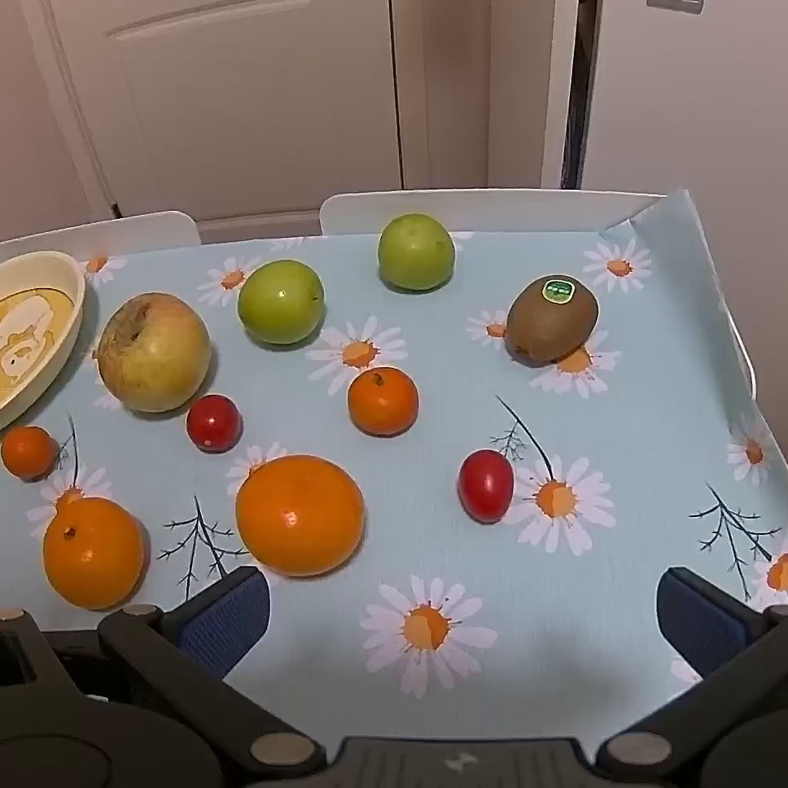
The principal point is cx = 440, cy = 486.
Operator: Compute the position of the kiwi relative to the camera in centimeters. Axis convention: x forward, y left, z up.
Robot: (35.5, -5.7, 6.7)
